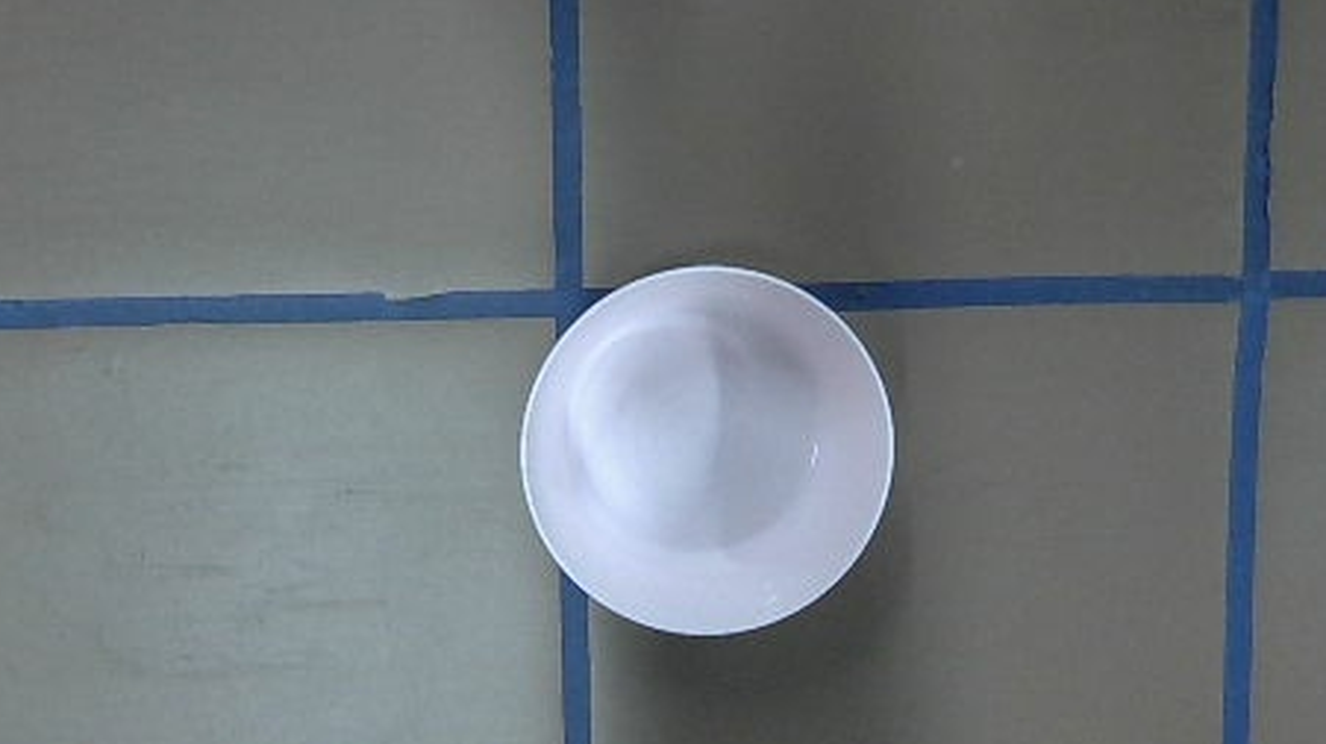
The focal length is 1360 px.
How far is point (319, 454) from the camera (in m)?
0.479
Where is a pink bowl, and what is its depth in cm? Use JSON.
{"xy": [707, 448], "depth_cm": 47.9}
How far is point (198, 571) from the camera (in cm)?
48.3
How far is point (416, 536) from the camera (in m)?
0.483
